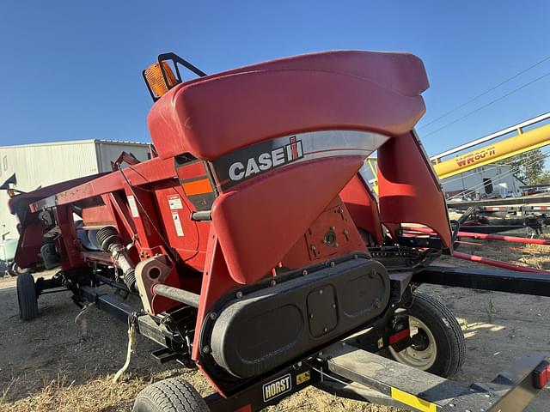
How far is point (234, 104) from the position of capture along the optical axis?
1.47m

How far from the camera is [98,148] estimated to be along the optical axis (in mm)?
19484

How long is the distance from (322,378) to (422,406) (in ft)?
1.89

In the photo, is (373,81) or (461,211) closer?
(373,81)

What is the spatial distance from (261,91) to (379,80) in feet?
2.50

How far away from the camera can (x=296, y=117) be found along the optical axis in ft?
5.34

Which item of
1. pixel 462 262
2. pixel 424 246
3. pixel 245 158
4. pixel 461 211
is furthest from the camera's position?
pixel 461 211

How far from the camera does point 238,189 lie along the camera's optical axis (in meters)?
1.51

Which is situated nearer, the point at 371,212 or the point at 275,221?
the point at 275,221

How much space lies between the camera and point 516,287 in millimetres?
2240

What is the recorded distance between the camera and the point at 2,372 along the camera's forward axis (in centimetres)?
367

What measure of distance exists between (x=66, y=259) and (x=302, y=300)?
4.59 m

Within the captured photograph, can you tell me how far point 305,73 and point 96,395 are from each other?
290 cm

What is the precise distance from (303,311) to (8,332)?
500 centimetres

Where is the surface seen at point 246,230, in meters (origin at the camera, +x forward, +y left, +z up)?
(1.52, 0.11, -0.10)

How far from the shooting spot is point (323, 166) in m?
1.76

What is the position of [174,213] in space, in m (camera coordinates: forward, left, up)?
(2.47, 0.64, -0.05)

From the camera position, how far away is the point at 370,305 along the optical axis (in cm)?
195

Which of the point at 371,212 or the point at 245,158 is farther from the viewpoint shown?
the point at 371,212

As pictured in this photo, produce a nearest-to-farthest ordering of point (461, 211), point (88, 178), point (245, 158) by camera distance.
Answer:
point (245, 158) < point (88, 178) < point (461, 211)

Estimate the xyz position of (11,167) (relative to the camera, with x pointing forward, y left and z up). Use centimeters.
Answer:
(2233, 1532, 222)

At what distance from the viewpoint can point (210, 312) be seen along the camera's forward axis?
161cm

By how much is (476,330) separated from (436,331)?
1451 millimetres
